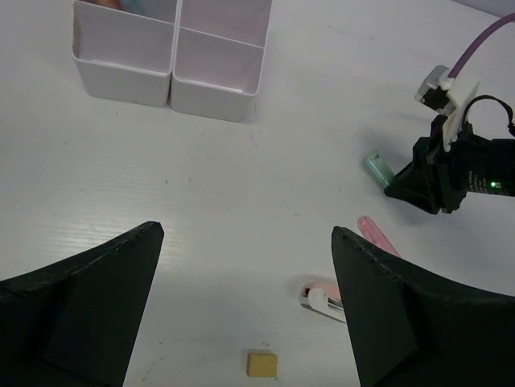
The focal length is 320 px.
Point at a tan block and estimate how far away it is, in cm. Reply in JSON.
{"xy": [261, 364], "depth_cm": 35.1}
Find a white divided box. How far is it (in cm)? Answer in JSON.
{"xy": [213, 76], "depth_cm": 38.9}
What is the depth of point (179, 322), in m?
0.344
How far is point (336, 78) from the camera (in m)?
0.481
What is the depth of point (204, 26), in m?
0.355
